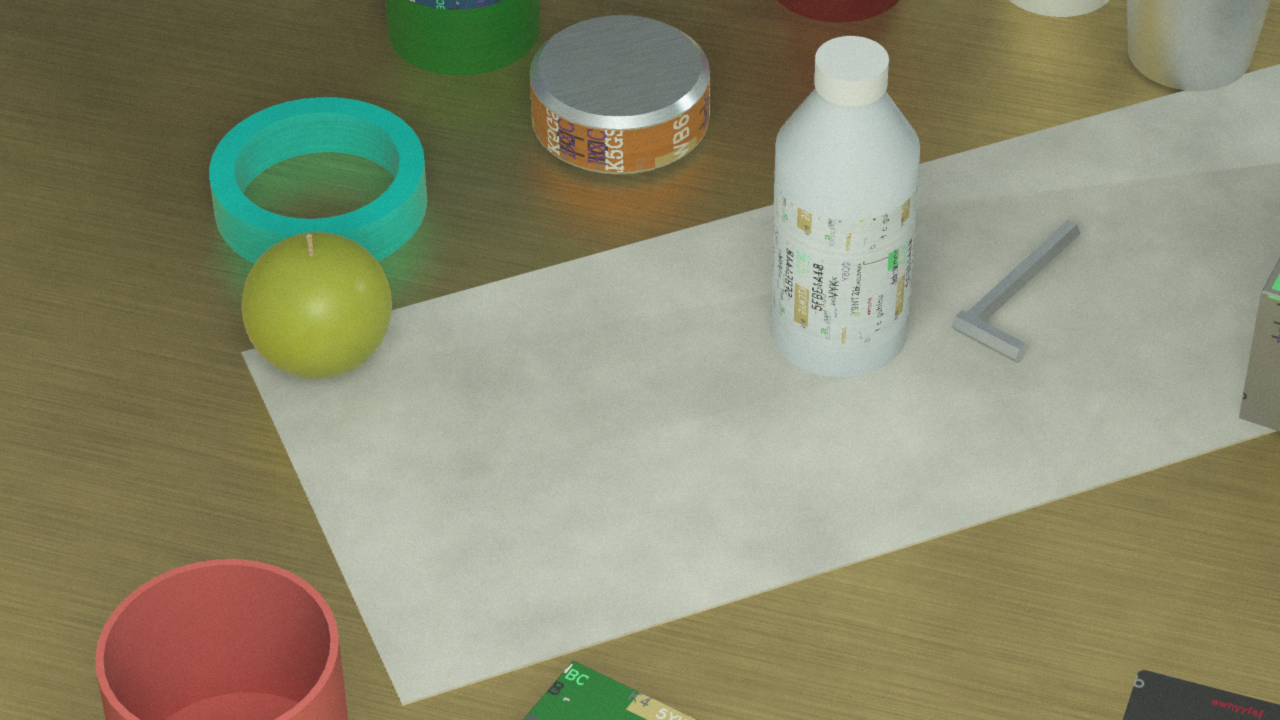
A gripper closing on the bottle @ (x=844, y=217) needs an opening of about 0.06 meters.
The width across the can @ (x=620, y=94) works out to 0.08 meters.
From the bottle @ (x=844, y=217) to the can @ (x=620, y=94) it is 0.19 meters.
